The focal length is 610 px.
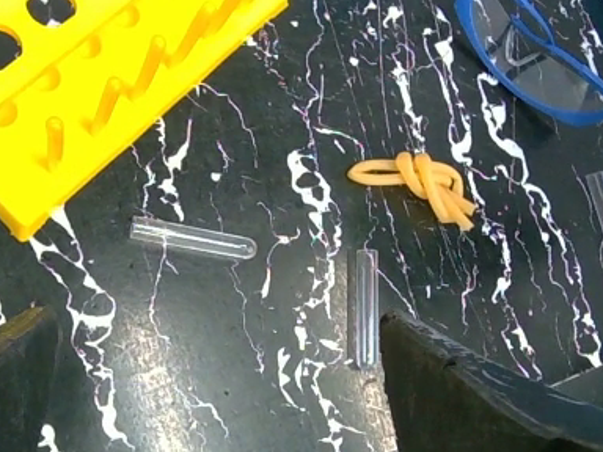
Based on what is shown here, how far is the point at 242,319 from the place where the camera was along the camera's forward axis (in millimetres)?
364

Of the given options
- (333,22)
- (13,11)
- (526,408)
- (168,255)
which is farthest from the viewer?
(333,22)

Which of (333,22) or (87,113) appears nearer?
(87,113)

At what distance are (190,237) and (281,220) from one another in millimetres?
62

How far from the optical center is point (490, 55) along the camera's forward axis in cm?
49.1

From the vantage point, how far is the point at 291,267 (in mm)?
385

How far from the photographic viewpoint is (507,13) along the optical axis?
0.508 meters

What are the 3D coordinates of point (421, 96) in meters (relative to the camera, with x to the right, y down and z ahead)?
(0.085, -0.093, 0.455)

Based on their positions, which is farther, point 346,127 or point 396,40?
point 396,40

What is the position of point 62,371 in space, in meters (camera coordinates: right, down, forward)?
(-0.129, 0.078, 0.314)

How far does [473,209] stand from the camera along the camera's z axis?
0.425 meters

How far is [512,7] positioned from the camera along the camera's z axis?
1.681ft

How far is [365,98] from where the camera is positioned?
17.08 inches

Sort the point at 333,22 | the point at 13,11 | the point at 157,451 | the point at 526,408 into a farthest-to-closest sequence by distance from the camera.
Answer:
1. the point at 333,22
2. the point at 157,451
3. the point at 13,11
4. the point at 526,408

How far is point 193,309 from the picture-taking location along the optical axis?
0.352 meters

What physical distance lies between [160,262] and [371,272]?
13.9cm

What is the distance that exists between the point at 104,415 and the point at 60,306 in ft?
0.209

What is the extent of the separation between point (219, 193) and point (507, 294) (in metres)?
0.222

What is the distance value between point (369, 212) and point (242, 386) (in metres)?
0.144

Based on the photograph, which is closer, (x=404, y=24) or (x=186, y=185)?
(x=186, y=185)

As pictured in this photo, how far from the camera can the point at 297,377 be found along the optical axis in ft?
1.221

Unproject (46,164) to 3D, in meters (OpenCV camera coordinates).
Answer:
(-0.138, -0.034, 0.318)

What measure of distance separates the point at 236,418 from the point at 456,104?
276mm
